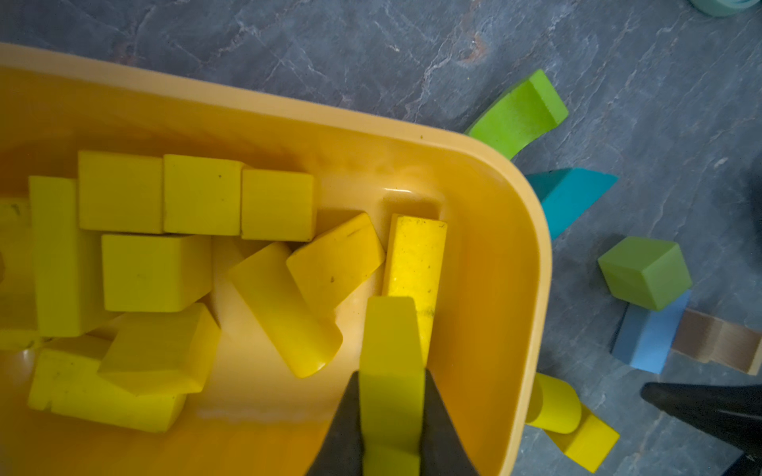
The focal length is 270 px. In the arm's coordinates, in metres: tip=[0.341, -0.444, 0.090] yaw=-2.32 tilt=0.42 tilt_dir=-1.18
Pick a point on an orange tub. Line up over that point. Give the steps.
Orange tub: at (531, 247)
Spot straight below the gripper: (384, 385)
Offset right in the picture ≈ 0.058 m
Offset up in the picture ≈ 0.045 m
Picture right, in the arm's axes = (cos(yaw), sin(yaw)) = (cos(-2.32), sin(-2.32)) = (-0.681, -0.732)
Picture up, in the arm's axes = (-sin(yaw), cos(yaw)) = (0.732, -0.681)
Move = offset right × picture right + offset up × picture up = 0.058 × (-0.681, -0.732) + 0.045 × (0.732, -0.681) = (-0.007, -0.073) m
New position = tip + move = (0.341, -0.444) + (-0.007, -0.073) = (0.334, -0.517) m
Distance to move = √((-0.007)² + (-0.073)²) = 0.073 m
Lined up before the move (within 0.02 m)? 0.073 ≥ 0.02, so no
